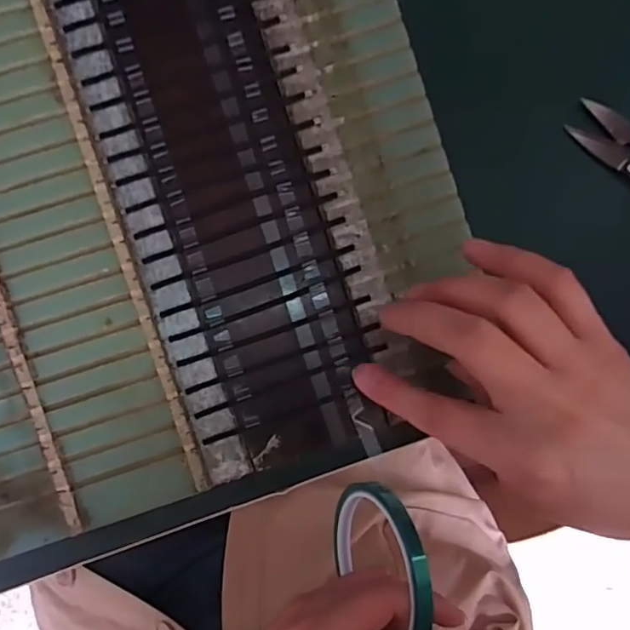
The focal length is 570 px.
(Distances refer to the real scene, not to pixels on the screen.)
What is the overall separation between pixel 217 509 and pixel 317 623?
6.9 cm

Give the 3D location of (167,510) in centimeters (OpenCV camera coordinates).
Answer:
(-6.8, 9.0, 24.9)

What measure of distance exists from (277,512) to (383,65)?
0.928 ft

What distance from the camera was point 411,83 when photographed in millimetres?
287

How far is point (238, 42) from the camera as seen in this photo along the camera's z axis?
11.00 inches

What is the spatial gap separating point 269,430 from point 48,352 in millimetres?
104

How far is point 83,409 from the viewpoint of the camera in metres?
0.25

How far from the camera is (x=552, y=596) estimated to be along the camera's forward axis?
149.7 cm

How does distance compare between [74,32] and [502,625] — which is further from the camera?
[502,625]

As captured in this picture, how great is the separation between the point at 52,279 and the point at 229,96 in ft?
0.38

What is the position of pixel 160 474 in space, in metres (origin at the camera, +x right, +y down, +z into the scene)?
(-0.070, 0.072, 0.245)

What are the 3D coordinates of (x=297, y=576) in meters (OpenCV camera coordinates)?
(-0.012, 0.174, 0.356)

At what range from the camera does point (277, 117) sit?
0.908 ft

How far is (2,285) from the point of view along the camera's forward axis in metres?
0.25

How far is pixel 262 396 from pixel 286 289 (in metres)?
0.05

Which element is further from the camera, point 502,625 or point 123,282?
point 502,625

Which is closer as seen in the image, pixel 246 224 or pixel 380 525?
pixel 246 224

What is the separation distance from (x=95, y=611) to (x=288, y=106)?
35.5 cm

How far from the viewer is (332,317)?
267mm

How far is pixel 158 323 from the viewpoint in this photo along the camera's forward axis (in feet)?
0.85

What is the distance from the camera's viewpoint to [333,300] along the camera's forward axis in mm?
268
